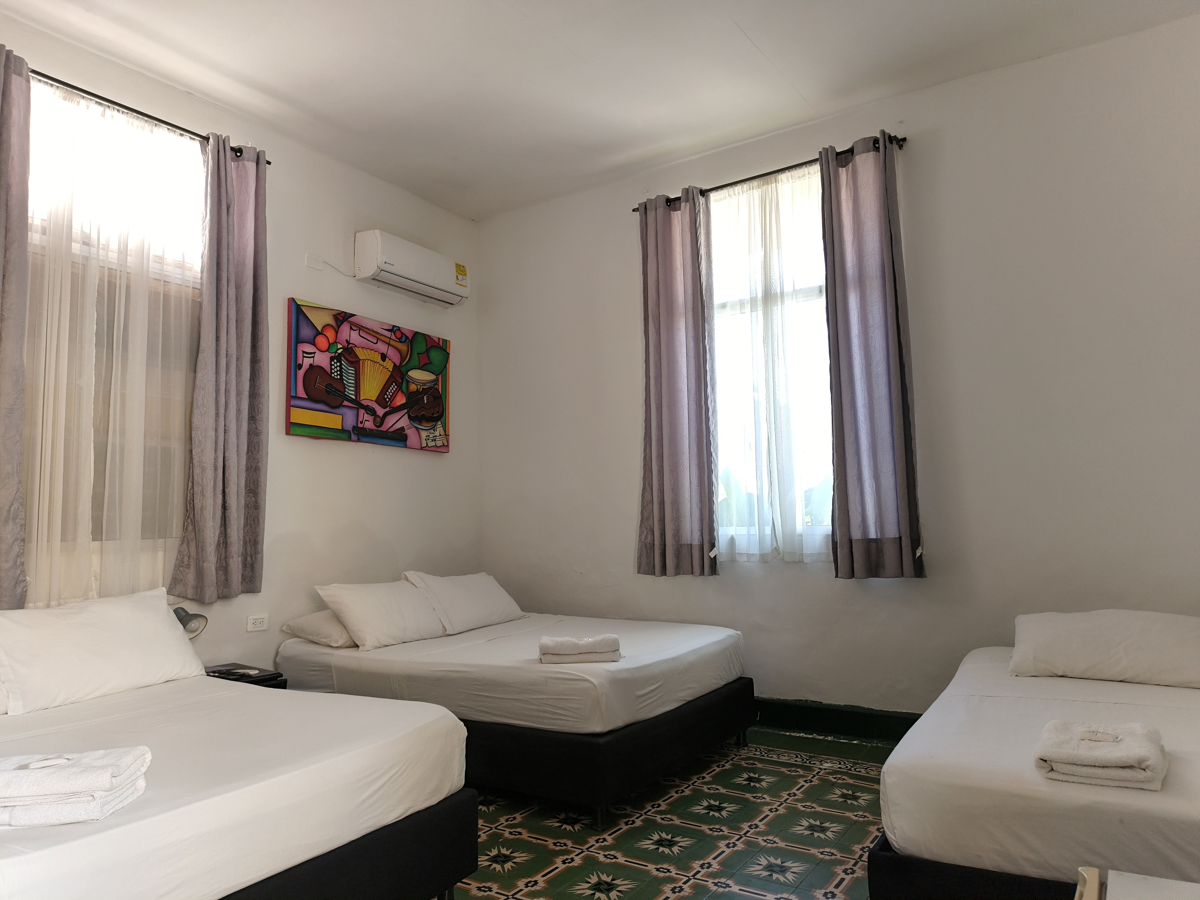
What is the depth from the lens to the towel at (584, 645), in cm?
329.1
